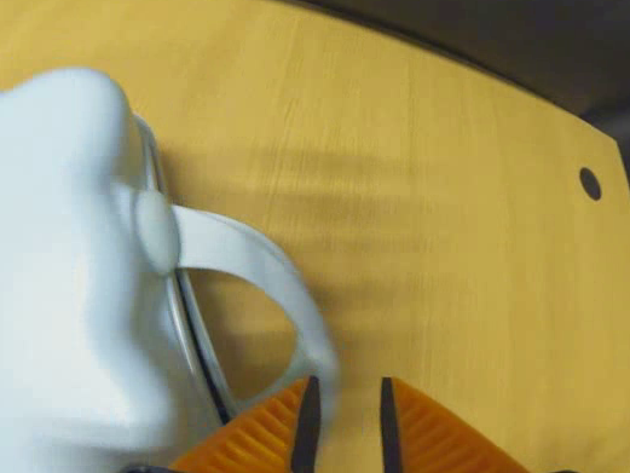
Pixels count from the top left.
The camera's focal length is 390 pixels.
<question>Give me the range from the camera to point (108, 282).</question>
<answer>Roughly 112 mm</answer>
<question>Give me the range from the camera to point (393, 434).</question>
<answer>Roughly 97 mm</answer>
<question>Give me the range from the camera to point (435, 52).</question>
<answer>Roughly 411 mm</answer>
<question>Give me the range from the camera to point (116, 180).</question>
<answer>Roughly 129 mm</answer>
